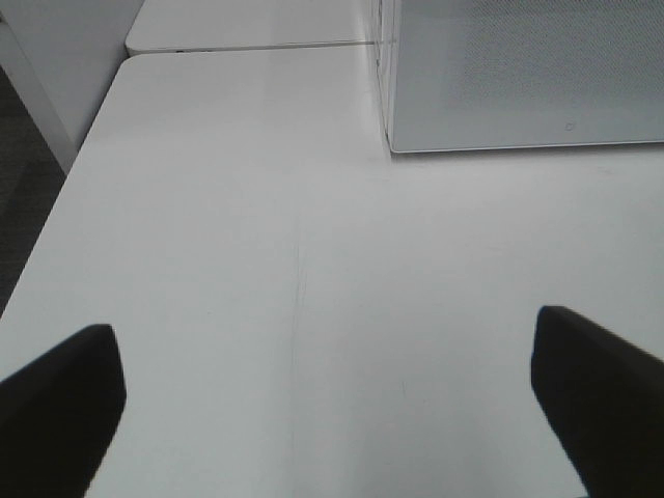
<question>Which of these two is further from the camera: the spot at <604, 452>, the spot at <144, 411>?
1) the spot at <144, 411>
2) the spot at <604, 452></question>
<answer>1) the spot at <144, 411></answer>
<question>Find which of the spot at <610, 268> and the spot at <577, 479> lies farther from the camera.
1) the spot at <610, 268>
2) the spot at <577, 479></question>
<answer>1) the spot at <610, 268></answer>
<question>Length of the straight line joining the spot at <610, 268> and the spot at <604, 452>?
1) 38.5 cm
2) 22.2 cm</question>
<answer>1) 38.5 cm</answer>
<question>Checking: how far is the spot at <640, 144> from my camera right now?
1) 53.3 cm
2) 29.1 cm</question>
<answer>1) 53.3 cm</answer>
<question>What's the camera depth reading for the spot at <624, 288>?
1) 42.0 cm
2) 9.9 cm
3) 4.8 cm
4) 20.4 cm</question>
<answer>1) 42.0 cm</answer>
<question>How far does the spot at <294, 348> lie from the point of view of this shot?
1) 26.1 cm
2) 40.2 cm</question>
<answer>2) 40.2 cm</answer>
